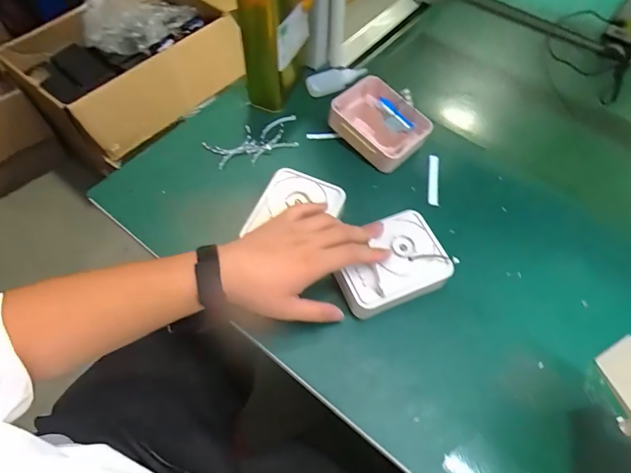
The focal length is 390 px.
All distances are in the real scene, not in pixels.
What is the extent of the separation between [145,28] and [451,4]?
0.97 meters

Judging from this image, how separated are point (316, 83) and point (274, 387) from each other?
483mm

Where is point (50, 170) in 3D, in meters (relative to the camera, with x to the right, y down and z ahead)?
(-0.911, -0.226, 1.351)

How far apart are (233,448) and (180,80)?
3.356ft

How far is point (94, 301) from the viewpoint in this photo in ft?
1.25

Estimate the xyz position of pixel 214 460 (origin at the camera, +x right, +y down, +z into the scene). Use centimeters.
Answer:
(-13.8, 30.5, 53.4)

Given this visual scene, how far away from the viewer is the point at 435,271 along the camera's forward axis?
45.8 cm

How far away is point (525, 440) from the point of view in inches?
16.29

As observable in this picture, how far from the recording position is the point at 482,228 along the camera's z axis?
53.5 cm

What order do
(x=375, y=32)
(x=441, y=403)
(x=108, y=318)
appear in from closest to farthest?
(x=108, y=318)
(x=441, y=403)
(x=375, y=32)

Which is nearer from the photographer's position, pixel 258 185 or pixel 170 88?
pixel 258 185

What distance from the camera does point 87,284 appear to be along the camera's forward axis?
38.8 cm

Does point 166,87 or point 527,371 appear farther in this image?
point 166,87

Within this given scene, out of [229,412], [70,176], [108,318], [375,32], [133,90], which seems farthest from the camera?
[70,176]

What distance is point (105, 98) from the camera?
1152 mm

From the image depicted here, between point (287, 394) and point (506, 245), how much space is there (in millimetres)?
374

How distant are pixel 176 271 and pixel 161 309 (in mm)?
44

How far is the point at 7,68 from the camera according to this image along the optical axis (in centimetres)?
116.5

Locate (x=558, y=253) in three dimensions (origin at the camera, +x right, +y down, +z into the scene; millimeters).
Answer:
(323, 23, 522)

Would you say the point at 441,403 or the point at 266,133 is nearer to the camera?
the point at 441,403

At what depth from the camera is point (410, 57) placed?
0.83m

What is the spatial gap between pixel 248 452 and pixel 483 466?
30.8 centimetres

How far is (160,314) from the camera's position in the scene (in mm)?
395
